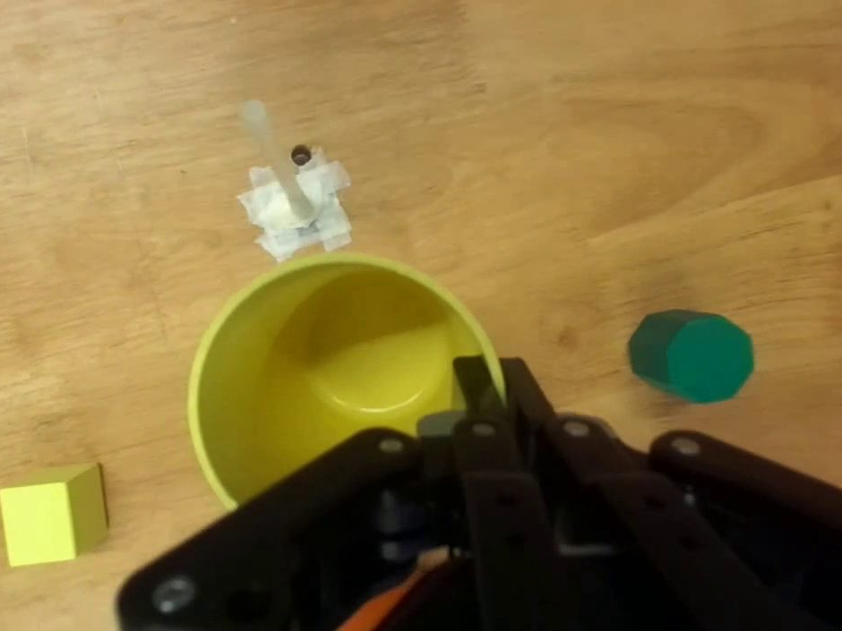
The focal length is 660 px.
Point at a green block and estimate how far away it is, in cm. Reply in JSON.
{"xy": [691, 350], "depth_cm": 27.9}
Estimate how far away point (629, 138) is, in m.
0.306
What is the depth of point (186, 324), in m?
0.301
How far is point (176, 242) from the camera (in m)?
0.297
